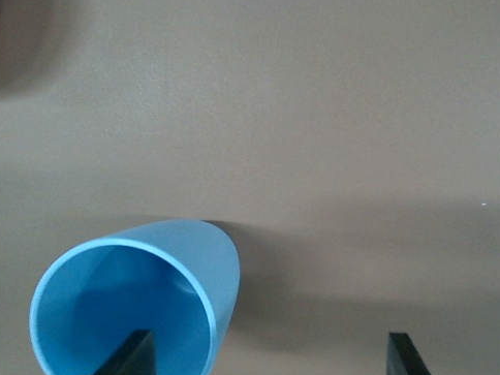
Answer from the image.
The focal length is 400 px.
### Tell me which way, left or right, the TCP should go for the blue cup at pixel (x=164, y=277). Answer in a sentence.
Compared with the jaws, the blue cup is off to the left.

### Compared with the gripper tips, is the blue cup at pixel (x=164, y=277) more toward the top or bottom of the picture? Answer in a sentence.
The blue cup at pixel (x=164, y=277) is nearer the top of the picture than the gripper tips.

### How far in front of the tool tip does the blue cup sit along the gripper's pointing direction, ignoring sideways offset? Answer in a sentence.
Only counting the approach direction, the blue cup is forward of the fingertip plane by 103 mm.

